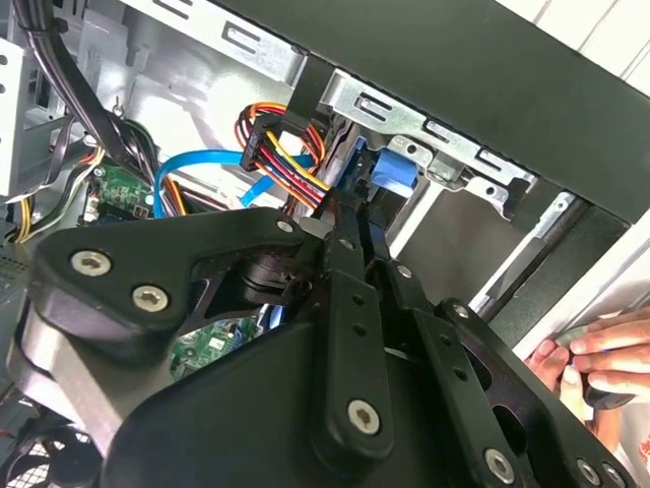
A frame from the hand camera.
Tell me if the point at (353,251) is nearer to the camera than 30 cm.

yes

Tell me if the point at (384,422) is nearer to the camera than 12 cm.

yes

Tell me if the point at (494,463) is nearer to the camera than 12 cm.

yes

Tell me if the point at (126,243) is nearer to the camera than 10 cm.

yes

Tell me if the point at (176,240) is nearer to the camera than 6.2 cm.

no

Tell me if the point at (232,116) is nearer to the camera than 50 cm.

yes

